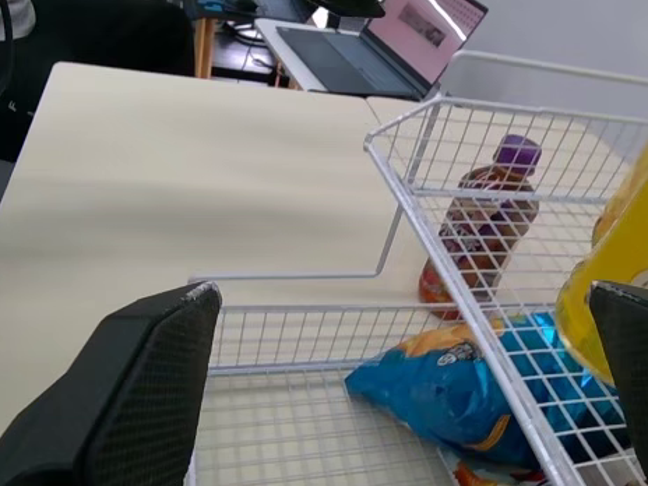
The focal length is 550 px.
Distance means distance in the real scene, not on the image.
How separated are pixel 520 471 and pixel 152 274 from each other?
0.904ft

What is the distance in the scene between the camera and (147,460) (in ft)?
0.230

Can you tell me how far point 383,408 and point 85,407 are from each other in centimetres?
27.8

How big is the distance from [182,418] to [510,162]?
320 millimetres

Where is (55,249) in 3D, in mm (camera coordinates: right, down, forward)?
(-194, 5, 410)

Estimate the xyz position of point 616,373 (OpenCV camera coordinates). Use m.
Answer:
(0.051, 0.023, 0.091)

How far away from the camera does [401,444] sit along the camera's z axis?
12.73 inches

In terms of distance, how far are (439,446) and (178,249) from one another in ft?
0.806

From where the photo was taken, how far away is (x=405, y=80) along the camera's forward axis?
115.6cm

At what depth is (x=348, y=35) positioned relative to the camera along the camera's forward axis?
1.311m

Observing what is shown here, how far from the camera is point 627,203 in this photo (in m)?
0.186

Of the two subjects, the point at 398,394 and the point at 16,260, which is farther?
the point at 16,260

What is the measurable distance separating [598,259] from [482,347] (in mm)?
67

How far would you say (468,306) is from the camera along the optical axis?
177mm

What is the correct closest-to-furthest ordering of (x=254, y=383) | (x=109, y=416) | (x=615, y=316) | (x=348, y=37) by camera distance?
(x=109, y=416), (x=615, y=316), (x=254, y=383), (x=348, y=37)

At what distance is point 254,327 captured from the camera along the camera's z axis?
382mm

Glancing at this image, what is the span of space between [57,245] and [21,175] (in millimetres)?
99

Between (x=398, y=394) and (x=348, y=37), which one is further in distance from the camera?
(x=348, y=37)

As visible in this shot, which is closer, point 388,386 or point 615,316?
point 615,316

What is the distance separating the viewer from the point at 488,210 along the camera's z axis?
1.192 ft

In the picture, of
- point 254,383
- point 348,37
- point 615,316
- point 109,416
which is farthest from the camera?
point 348,37

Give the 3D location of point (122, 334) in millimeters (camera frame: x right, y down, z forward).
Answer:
(-26, 12, 74)

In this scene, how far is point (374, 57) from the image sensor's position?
1.227m
